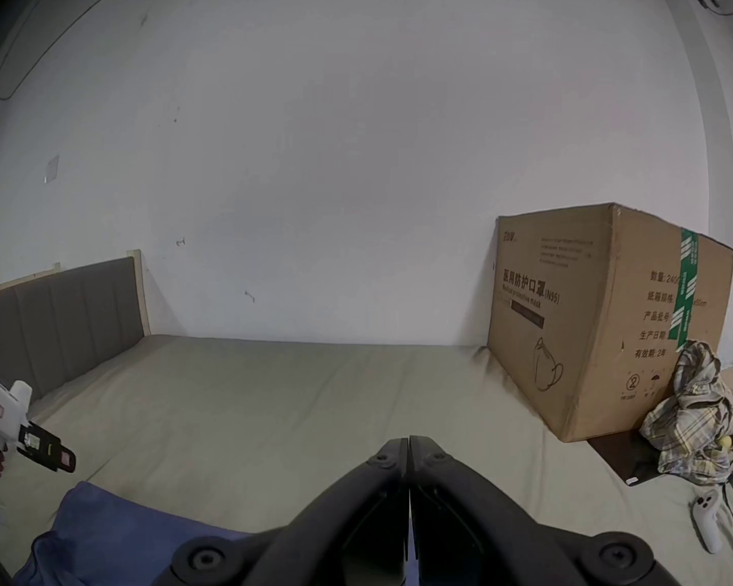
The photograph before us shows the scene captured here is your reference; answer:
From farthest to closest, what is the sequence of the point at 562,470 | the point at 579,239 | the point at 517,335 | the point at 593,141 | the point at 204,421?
1. the point at 593,141
2. the point at 517,335
3. the point at 204,421
4. the point at 579,239
5. the point at 562,470

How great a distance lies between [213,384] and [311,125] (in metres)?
0.909

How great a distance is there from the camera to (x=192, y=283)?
110.7cm

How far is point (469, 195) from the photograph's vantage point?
944 mm

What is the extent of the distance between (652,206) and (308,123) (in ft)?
4.913

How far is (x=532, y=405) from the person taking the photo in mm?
614

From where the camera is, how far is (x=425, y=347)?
1.032m

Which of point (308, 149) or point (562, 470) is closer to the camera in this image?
point (562, 470)

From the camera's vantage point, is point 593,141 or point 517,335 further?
point 593,141

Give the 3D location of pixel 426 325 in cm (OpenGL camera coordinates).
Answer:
(22.3, -12.0, -105.2)

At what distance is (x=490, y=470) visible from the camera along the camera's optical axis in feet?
1.366

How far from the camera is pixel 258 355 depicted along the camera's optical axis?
0.948 meters

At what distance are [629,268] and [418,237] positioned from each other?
69.8cm

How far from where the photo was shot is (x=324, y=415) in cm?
61.5

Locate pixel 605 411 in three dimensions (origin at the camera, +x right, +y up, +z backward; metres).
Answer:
(0.499, -0.249, -0.432)

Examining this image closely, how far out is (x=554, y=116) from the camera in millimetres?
832

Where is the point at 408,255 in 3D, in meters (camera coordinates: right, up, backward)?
(0.146, 0.134, -1.006)

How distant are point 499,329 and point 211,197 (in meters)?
1.204

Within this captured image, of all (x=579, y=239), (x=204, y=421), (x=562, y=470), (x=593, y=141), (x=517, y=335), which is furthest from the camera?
(x=593, y=141)

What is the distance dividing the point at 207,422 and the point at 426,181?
3.161 feet

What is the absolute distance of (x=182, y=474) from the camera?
0.395 metres

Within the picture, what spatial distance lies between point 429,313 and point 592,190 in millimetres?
839

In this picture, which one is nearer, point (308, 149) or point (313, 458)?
point (313, 458)
